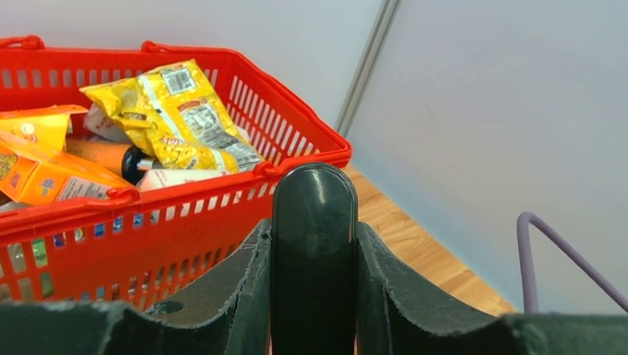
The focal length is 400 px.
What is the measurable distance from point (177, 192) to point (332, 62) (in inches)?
24.33

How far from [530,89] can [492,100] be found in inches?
2.80

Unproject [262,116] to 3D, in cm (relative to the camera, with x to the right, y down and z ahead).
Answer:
(-8.3, -9.7, 64.8)

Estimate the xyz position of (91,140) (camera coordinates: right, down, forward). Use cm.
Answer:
(-30.8, -5.2, 56.0)

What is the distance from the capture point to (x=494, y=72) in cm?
76.0

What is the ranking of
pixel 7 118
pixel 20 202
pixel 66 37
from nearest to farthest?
1. pixel 20 202
2. pixel 7 118
3. pixel 66 37

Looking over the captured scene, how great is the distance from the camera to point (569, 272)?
72.1 centimetres

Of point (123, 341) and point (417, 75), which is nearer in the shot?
point (123, 341)

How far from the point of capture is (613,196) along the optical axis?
2.143 ft

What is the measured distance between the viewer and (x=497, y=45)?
0.75m

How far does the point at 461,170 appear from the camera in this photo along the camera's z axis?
841mm

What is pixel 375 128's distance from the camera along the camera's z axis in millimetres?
990

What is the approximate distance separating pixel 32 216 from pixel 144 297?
0.708 ft

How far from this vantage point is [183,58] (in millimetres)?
624

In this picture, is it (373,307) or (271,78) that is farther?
(271,78)

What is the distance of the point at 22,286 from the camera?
34.4 centimetres

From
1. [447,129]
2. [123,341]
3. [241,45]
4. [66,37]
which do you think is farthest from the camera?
[447,129]

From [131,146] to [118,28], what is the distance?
183mm

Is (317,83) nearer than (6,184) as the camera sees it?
No

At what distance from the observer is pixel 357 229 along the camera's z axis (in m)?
0.13

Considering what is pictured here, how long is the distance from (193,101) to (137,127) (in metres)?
0.10

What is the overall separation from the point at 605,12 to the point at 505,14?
0.16 metres

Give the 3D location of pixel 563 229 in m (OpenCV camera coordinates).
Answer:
(0.451, 0.094, 0.716)
